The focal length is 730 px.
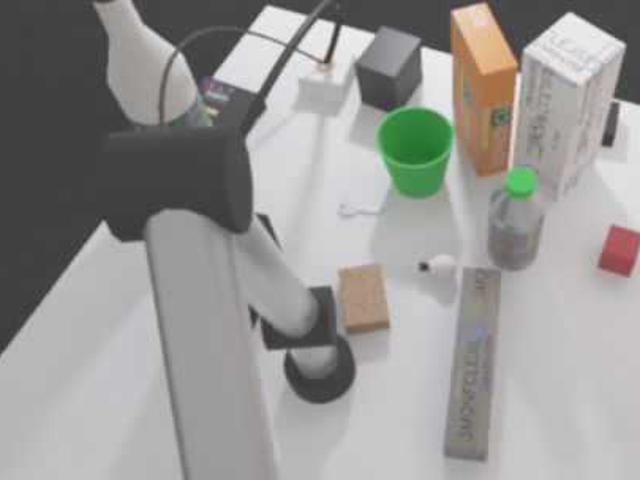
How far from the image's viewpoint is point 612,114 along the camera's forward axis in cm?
84.6

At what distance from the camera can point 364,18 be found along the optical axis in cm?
212.5

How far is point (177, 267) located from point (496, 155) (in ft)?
1.864

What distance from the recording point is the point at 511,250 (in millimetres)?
750

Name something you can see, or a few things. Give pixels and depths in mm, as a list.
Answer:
- cup [416,147]: 872 mm
- box [473,365]: 699 mm
- block [389,70]: 875 mm

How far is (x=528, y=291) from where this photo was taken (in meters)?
0.771

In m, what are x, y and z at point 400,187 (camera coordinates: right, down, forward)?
(0.094, -0.061, 0.843)

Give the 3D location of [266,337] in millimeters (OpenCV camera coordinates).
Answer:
(-43, 82, 635)

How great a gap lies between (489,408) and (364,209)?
0.287m

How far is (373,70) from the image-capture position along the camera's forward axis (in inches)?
34.62

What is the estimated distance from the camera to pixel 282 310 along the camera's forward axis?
0.544m

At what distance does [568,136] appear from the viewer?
28.44 inches

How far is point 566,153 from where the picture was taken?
744 mm
